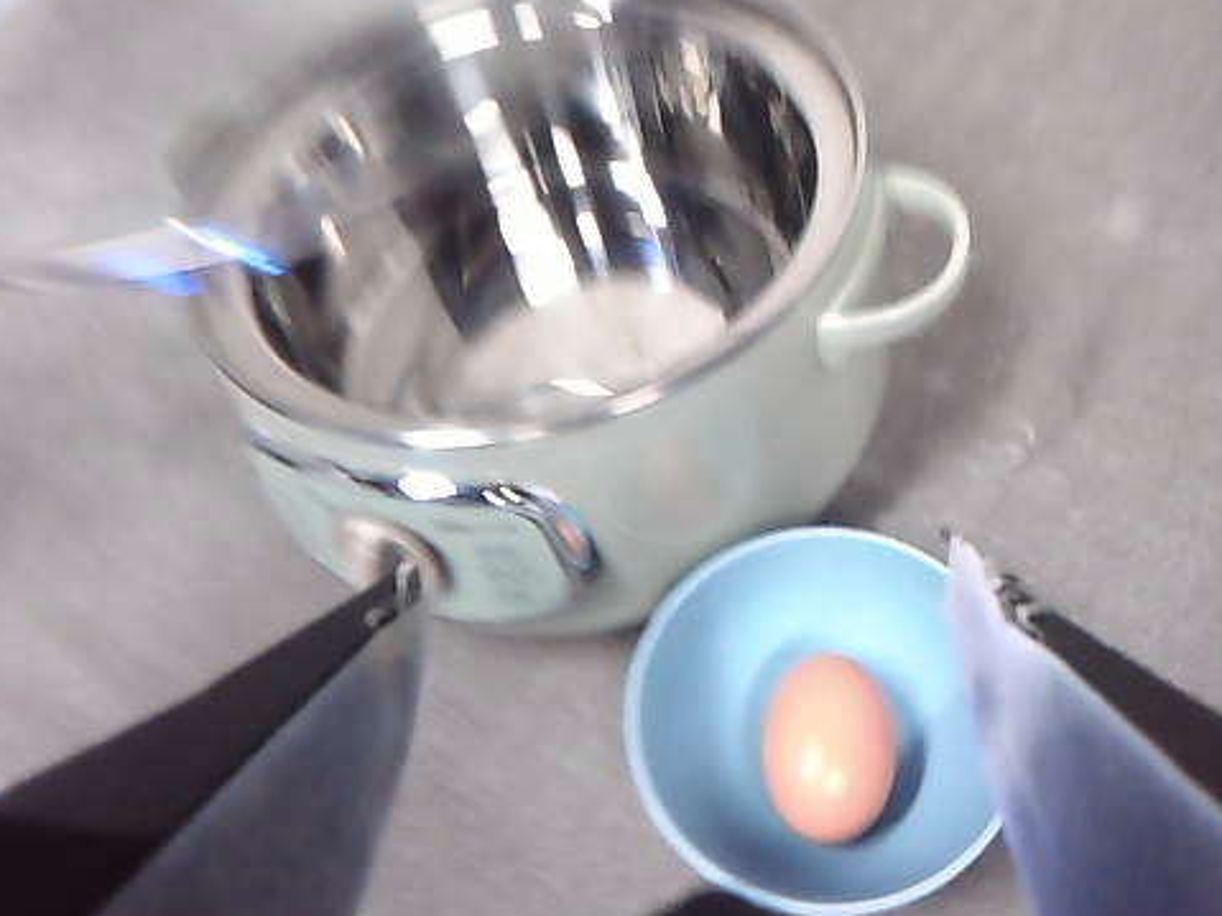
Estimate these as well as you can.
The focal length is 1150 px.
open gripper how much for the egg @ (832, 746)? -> about 4.3 cm
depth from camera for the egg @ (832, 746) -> about 35.1 cm
